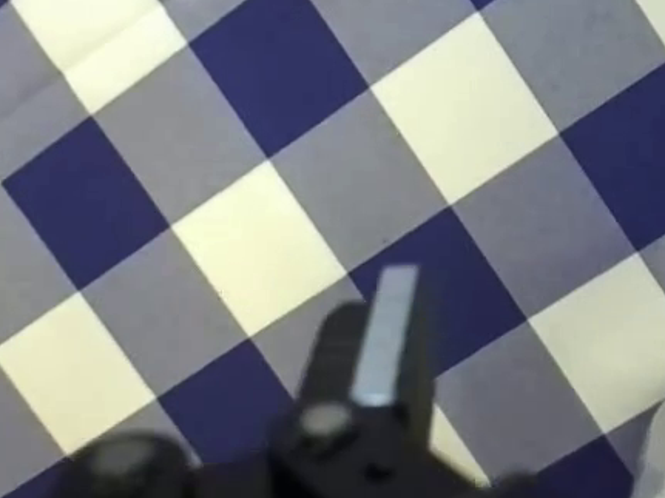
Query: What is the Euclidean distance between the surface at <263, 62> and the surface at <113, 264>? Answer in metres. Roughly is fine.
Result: Approx. 0.09m.
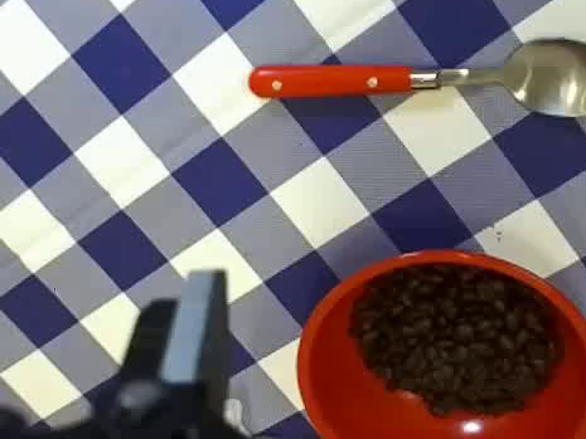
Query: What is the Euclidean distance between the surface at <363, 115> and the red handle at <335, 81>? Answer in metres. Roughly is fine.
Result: Approx. 0.03m.
